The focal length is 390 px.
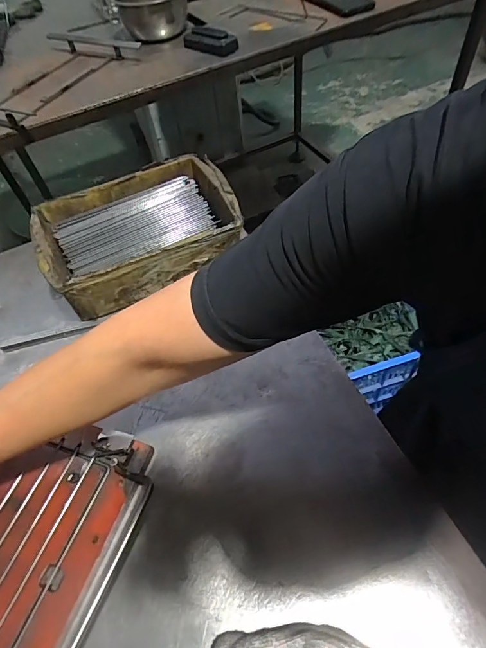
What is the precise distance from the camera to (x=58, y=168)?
2.109 metres

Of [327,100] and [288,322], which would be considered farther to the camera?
[327,100]

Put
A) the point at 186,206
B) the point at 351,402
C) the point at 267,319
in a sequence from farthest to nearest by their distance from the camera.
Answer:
the point at 186,206 > the point at 351,402 > the point at 267,319

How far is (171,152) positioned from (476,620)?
5.656ft

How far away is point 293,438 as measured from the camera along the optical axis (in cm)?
40.1

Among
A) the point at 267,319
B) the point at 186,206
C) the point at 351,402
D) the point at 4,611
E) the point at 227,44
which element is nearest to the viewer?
the point at 267,319

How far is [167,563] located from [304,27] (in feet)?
2.869

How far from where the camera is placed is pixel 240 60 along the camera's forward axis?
70.3 centimetres

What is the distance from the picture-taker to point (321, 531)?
1.148 feet

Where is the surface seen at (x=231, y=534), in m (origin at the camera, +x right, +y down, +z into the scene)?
(-0.011, 0.188, 0.352)

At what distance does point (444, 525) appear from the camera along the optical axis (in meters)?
0.346

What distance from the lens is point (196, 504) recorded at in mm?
368

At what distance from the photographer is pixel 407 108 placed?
200.9 cm

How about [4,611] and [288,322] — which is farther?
[4,611]

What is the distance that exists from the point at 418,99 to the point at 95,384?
7.395ft

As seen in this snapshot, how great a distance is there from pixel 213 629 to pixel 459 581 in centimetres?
20.5

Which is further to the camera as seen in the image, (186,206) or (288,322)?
(186,206)

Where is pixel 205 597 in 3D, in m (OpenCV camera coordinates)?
(-0.031, 0.227, 0.326)

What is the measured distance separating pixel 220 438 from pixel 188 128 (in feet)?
4.872

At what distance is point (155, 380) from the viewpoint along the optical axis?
0.310 meters

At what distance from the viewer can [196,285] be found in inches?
10.71

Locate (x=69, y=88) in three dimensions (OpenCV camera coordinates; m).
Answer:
(-0.307, -0.418, 0.697)

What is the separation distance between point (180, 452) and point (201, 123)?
1.518 metres
